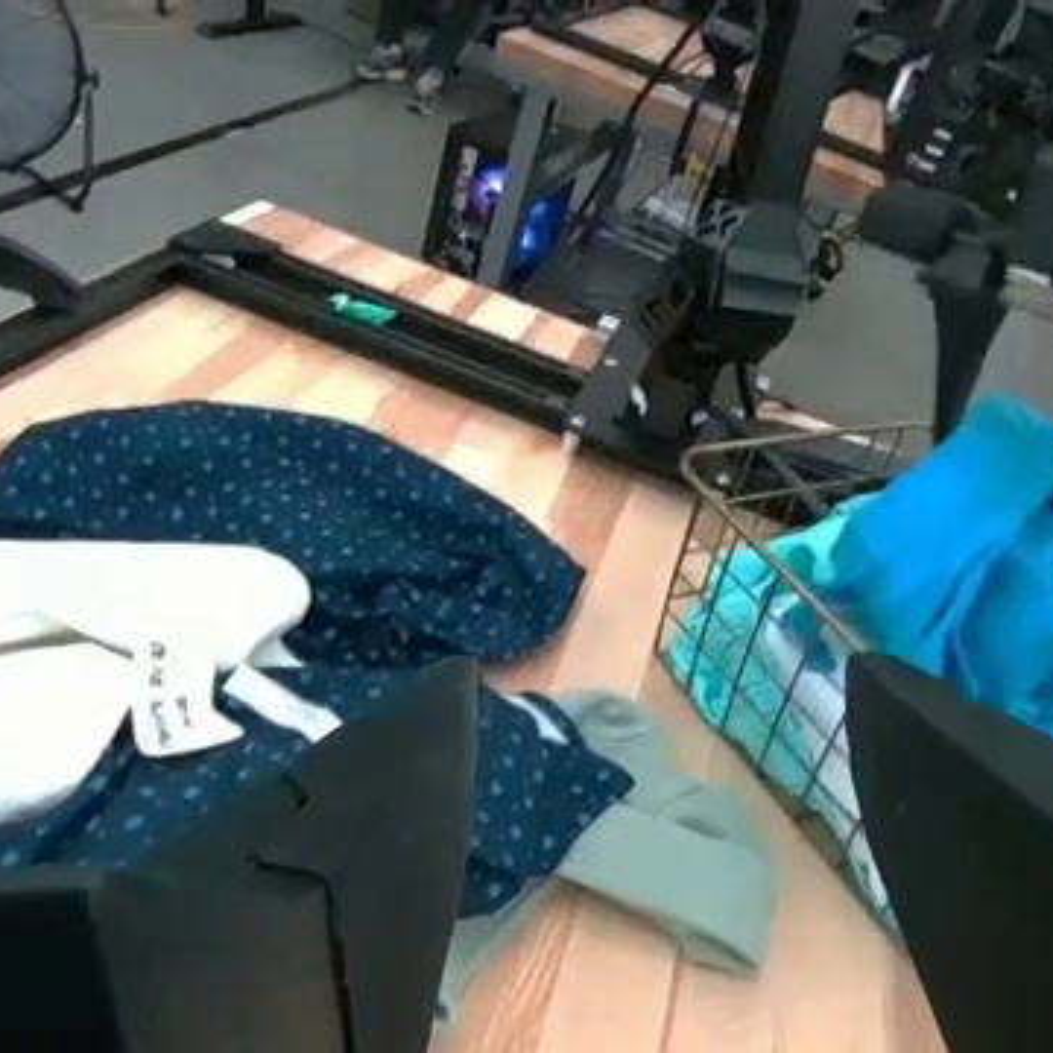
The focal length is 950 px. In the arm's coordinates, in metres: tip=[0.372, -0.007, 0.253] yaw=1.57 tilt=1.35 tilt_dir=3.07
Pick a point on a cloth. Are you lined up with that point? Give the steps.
Cloth: pixel (993, 571)
Going straight down, the gripper lands: below the image
Offset right in the image ≈ 0.192 m
Offset up in the image ≈ 0.233 m
Image right, in the arm's axes = (cos(yaw), sin(yaw)) = (cos(1.57), sin(1.57)) = (0.001, 1.000)
Image up, in the arm's axes = (-sin(yaw), cos(yaw)) = (-1.000, 0.001)
Move = offset right × image right + offset up × image up = 0.192 × (0.001, 1.000) + 0.233 × (-1.000, 0.001) = (-0.233, 0.192) m
Goal = tip + move = (0.372, -0.007) + (-0.233, 0.192) = (0.139, 0.185) m
Distance to move = √((-0.233)² + 0.192²) = 0.302 m
Lined up (within 0.02 m)? 0.302 ≥ 0.02, so no
